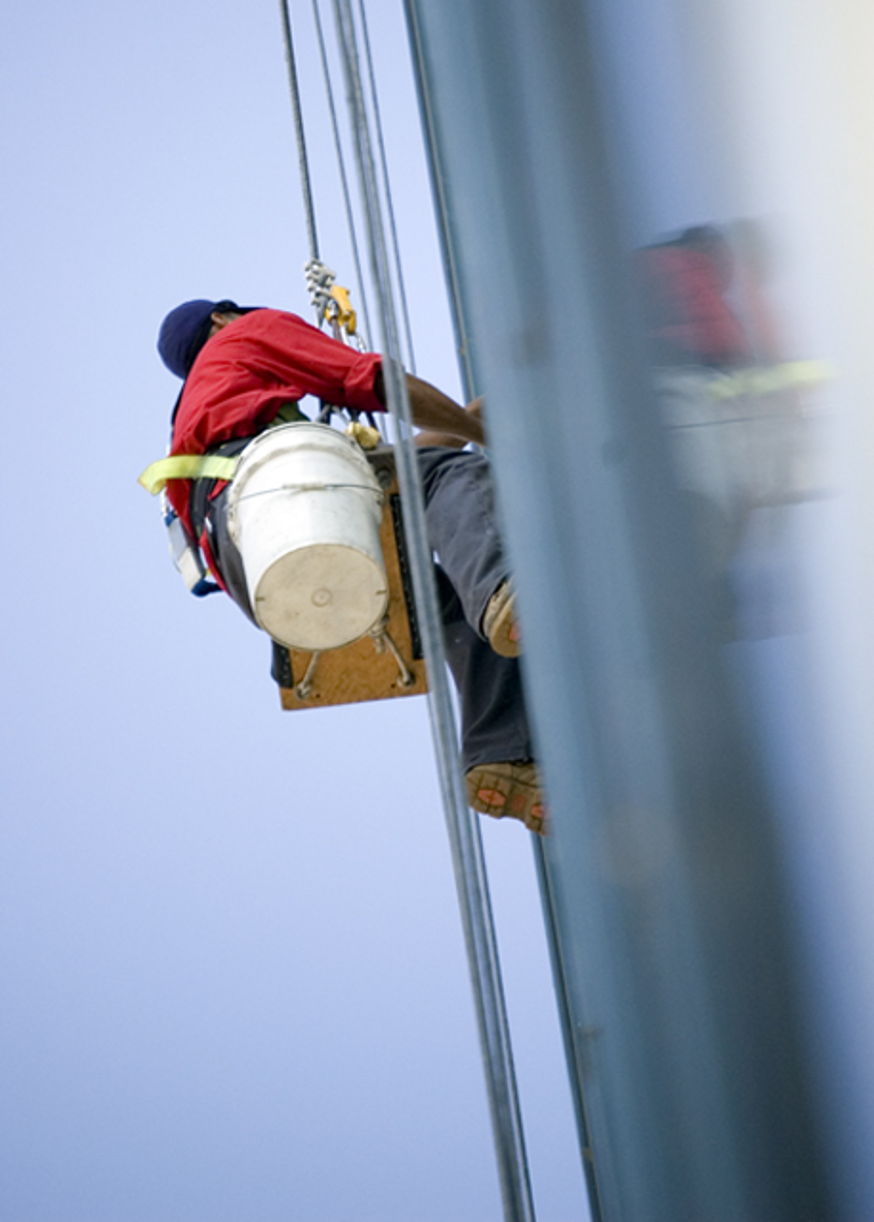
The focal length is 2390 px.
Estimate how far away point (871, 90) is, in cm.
227.7
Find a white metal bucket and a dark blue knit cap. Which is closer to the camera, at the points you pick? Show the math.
White metal bucket: pixel (310, 535), depth ≈ 423.2 cm
Dark blue knit cap: pixel (189, 333), depth ≈ 494.8 cm
Compare the depths: 423.2 < 494.8
Closer: white metal bucket
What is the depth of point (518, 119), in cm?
242.6
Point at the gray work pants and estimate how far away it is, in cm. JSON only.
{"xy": [458, 596], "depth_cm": 451.3}
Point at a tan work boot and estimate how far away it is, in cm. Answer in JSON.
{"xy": [508, 793], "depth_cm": 461.4}
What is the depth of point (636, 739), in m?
2.35
